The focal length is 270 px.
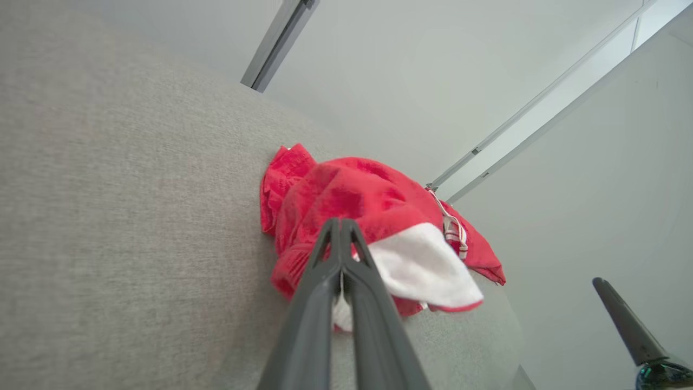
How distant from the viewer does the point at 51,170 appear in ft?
0.428

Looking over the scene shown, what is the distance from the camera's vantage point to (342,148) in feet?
1.443

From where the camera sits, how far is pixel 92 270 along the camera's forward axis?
11.8cm

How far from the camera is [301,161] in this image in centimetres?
26.4

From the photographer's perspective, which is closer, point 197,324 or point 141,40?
point 197,324

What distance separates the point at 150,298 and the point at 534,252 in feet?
3.819

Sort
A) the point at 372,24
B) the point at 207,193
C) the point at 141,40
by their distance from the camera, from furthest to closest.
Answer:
1. the point at 372,24
2. the point at 141,40
3. the point at 207,193

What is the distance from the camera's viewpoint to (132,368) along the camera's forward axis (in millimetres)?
110

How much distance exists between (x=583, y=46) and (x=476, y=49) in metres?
0.574

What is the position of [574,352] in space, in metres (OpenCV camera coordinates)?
(0.747, 0.475, 0.824)

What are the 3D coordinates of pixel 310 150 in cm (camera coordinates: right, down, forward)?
(-4.6, -7.4, 34.4)

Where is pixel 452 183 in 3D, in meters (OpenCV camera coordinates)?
(0.543, -0.120, 1.341)

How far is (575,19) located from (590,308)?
1.022 meters

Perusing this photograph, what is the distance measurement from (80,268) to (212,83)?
9.83 inches

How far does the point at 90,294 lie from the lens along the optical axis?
11.3 cm

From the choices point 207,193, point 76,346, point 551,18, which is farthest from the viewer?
point 551,18

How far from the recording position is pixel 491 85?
102.3 cm

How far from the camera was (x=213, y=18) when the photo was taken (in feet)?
1.770

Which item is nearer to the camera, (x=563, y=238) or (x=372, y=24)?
(x=372, y=24)

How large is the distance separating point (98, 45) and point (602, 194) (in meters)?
1.262

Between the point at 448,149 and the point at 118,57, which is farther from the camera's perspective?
the point at 448,149

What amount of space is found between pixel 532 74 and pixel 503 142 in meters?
0.290

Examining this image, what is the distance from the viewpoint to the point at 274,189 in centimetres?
22.6
